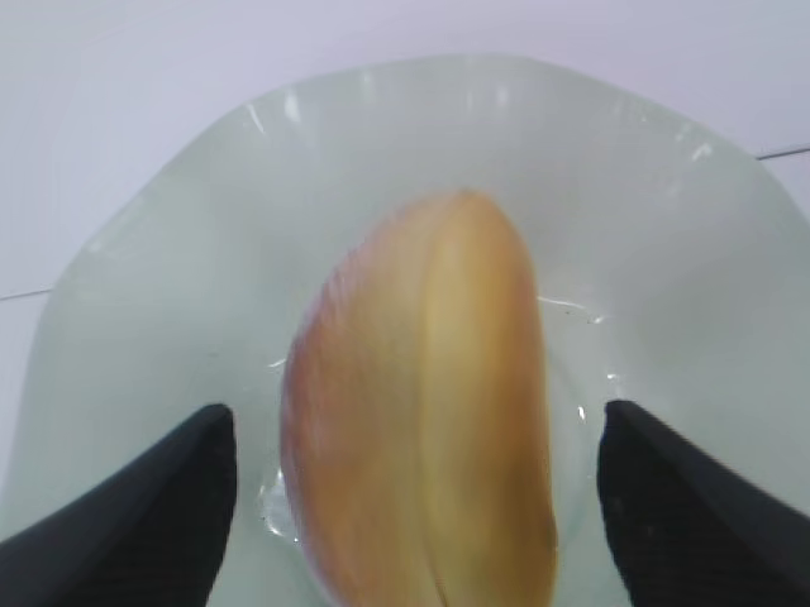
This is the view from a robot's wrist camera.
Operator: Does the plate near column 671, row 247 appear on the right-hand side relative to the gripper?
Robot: yes
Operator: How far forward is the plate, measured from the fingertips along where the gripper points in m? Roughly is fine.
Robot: 0.07 m
